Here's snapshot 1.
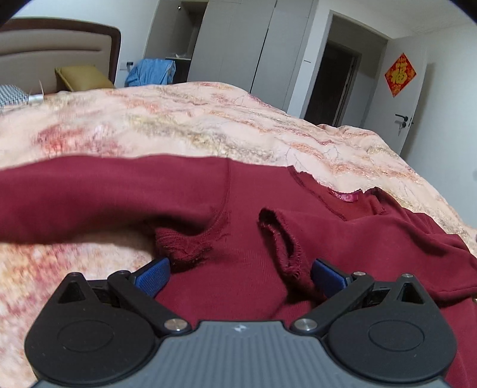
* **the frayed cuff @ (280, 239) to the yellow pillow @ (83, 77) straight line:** 5 ft.
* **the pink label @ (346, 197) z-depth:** 1 ft.
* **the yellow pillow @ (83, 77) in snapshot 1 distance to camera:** 3 ft.
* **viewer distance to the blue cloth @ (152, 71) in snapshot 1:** 6 ft.
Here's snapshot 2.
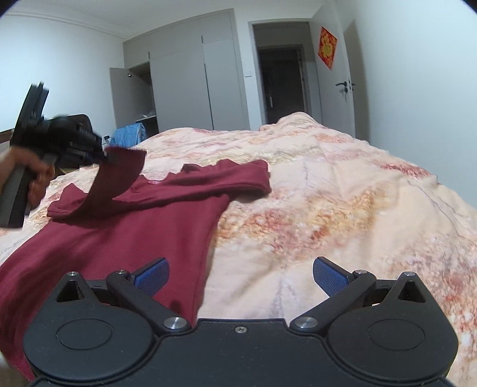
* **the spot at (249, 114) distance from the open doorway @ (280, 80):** 6 ft.
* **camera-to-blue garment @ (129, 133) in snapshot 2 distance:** 9 ft.
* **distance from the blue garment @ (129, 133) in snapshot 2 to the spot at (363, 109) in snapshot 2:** 10 ft.
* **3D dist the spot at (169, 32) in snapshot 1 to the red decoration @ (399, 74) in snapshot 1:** 10 ft.
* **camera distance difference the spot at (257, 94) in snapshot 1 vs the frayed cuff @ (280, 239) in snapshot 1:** 7 ft.
